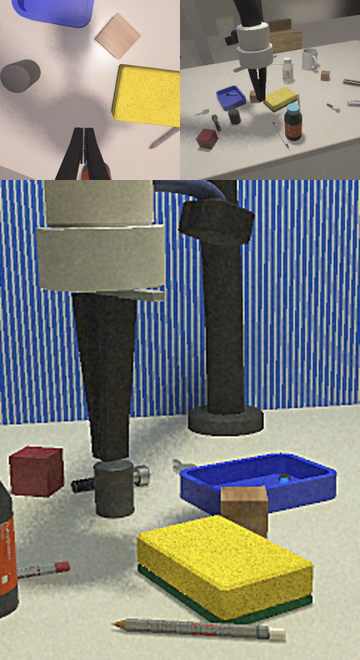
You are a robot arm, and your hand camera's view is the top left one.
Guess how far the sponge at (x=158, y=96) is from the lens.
roughly 204 mm

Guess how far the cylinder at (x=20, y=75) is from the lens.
roughly 182 mm

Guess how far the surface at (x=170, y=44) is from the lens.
roughly 214 mm

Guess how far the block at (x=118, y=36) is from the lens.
roughly 178 mm

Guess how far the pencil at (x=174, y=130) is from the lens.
roughly 243 mm

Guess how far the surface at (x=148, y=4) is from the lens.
roughly 200 mm

